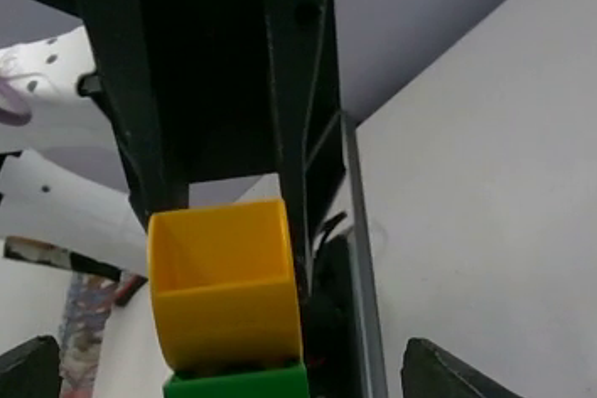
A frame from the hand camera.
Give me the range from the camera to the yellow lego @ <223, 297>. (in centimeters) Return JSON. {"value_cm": 14.4}
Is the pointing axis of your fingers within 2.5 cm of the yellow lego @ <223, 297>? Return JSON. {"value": true}
